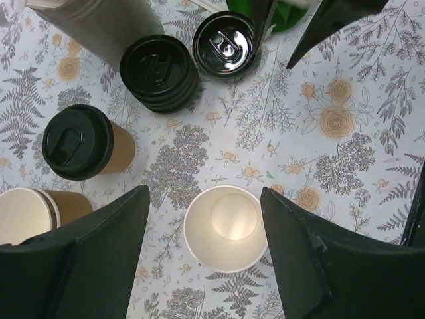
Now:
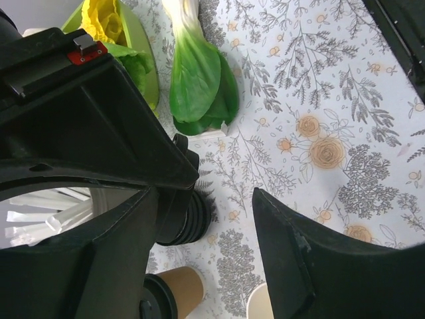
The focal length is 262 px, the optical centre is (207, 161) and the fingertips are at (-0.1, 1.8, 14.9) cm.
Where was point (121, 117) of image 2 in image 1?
out of view
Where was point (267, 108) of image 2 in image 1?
[319, 48]
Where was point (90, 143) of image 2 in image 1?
out of view
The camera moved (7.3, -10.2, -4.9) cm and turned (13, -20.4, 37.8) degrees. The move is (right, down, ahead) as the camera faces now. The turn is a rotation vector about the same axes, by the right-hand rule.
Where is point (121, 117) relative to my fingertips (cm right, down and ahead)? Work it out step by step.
In image 1: out of view, so can't triangulate
Estimated depth ≈ 14.0 cm
Right of the camera = (x - centre x) · depth / focal length = (121 - 207) · 14.0 / 262 = -4.6 cm
Down from the camera = (y - centre y) · depth / focal length = (117 - 161) · 14.0 / 262 = -2.4 cm
From the fingertips = (right, down, depth) - fingertips = (-4.6, -2.4, 14.0) - (-0.1, 1.8, 14.9) = (-4.5, -4.2, -0.9) cm
Is that point where the fingertips would close? no
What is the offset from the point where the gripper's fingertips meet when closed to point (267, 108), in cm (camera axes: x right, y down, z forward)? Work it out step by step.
In image 1: (319, 48)
Lens distortion: small
Without the rotation = (319, 48) rotated by (-13, 20.4, -37.8) degrees = (336, 20)
Parallax in y = 20 - 108 = -88 px
Pixels from centre = 20 - 161 = -141 px
Depth = (focal length · move down - pixels from centre · move ahead) / parallax = (262 · (-10.2) - (-141) · (-4.9)) / (-88) = (-2672.4 - 690.9) / (-88) = -3363.3 / (-88) = 38.2 cm
Right of the camera = (x - centre x) · depth / focal length = (267 - 207) · 38.2 / 262 = 8.7 cm
Down from the camera = (y - centre y) · depth / focal length = (108 - 161) · 38.2 / 262 = -7.7 cm
From the fingertips = (right, down, depth) - fingertips = (8.7, -7.7, 38.2) - (-0.1, 1.8, 14.9) = (8.8, -9.5, 23.3) cm
Is that point where the fingertips would close? no
